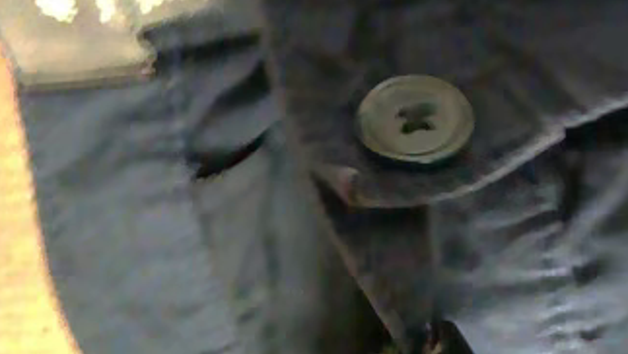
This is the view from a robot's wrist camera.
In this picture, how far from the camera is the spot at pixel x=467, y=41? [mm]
About 149 millimetres
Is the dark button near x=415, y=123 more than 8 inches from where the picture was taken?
No
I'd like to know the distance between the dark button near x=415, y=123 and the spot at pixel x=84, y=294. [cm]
About 9 centimetres
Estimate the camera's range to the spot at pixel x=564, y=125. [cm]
About 15 centimetres
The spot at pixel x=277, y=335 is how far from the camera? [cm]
About 17 centimetres
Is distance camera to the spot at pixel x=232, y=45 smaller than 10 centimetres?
No
